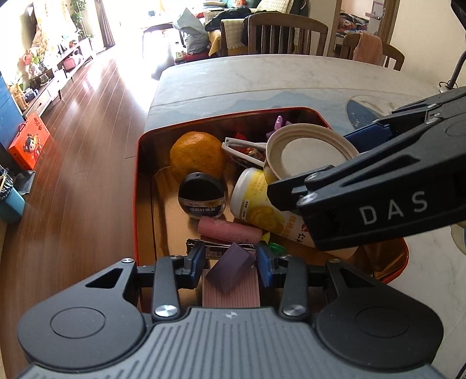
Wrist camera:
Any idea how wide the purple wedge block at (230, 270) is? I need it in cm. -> 2.3 cm
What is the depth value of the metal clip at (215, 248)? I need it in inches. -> 6.6 in
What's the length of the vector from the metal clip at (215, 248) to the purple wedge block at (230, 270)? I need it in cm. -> 2.3 cm
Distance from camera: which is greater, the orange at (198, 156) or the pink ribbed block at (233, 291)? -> the orange
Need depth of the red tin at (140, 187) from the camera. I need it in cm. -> 16.4 cm
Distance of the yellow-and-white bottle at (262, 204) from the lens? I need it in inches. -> 6.3 in
